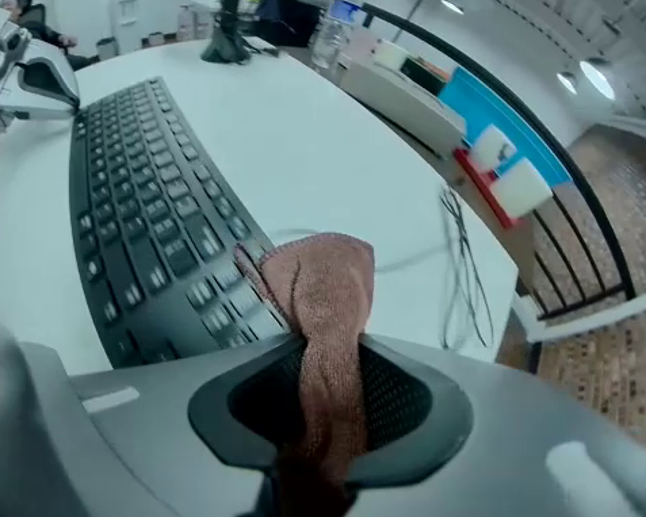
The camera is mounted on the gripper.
Query: I need to know which of the spot at pixel column 285, row 198 and the spot at pixel column 251, row 339 is farther from the camera.
Result: spot at pixel column 285, row 198
Query: Which of the spot at pixel column 388, row 123 and the spot at pixel column 336, row 223 is the camera farther from?
Result: spot at pixel column 388, row 123
Query: Looking at this photo, what's the depth of the spot at pixel column 159, row 91 (millimeters)? A rough figure will do. Leave out the unit.
Result: 154
Query: What's the range from the camera to the spot at pixel column 197, row 228 (millimeters)? A rough figure will do. Leave out the unit.
Result: 121
Query: depth of the spot at pixel column 301, row 164
(in millimeters) A rough figure will do. Leave out the unit.
Result: 196
